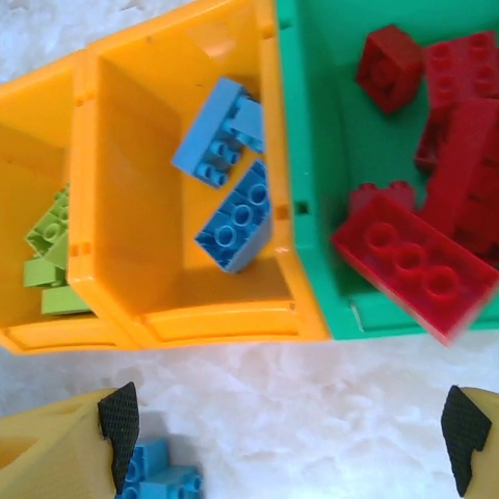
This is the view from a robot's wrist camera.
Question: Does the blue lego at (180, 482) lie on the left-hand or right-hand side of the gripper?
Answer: Left

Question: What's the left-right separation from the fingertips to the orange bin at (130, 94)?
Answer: Left: 3.8 in

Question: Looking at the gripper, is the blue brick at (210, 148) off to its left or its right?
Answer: Left

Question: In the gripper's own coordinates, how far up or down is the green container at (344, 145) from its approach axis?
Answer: Up: 1.0 in

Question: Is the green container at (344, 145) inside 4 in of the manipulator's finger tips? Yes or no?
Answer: No

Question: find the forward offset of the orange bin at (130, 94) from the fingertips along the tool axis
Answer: Approximately 8.1 in

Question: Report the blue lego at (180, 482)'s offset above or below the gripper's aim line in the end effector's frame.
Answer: Down: 6.1 in

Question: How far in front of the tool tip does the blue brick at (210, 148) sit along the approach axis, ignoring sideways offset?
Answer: Approximately 7.4 in

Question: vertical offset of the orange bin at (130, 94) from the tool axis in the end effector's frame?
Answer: Up: 2.0 in

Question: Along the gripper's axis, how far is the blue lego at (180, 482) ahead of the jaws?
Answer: Approximately 3.6 in

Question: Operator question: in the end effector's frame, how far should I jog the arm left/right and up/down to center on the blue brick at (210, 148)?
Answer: Left: 1.8 in and up: 0.8 in

